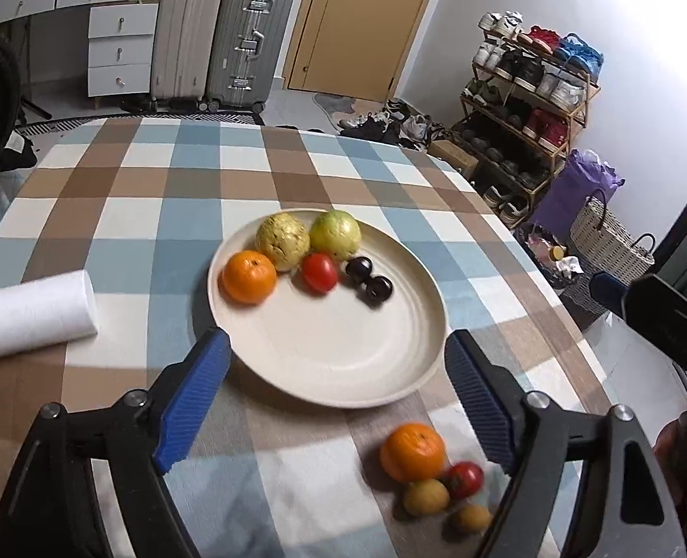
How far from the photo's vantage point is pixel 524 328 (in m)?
0.393

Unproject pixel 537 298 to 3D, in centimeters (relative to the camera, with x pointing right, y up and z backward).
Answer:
(30.1, -3.7, -45.0)

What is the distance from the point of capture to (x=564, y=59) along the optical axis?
1.103 meters

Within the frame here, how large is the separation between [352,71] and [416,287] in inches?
112.02

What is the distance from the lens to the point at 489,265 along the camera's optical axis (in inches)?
18.34

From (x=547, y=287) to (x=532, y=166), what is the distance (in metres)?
1.479

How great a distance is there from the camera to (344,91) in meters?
2.656

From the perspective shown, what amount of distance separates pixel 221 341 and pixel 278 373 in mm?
149

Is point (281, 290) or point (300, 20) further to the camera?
point (300, 20)

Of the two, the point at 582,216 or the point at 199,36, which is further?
the point at 199,36

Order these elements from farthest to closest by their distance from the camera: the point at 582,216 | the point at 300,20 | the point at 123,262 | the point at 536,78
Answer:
the point at 300,20 > the point at 536,78 > the point at 582,216 > the point at 123,262

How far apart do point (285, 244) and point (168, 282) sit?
0.396ft

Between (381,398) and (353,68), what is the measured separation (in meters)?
2.988

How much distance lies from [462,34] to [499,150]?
1312 millimetres

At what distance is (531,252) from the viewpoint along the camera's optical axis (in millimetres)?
821

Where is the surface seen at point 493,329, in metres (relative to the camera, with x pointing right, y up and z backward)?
(0.183, -0.066, -0.375)

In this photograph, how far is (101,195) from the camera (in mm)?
323

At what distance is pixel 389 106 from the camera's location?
2.579 meters

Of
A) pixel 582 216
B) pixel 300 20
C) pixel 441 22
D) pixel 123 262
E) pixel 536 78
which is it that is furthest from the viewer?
pixel 441 22

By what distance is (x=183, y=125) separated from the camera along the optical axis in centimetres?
48.9

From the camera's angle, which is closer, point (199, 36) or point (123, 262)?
point (123, 262)

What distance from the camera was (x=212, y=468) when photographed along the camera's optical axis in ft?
0.634

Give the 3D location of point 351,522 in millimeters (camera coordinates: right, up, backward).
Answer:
(7, -181, -194)
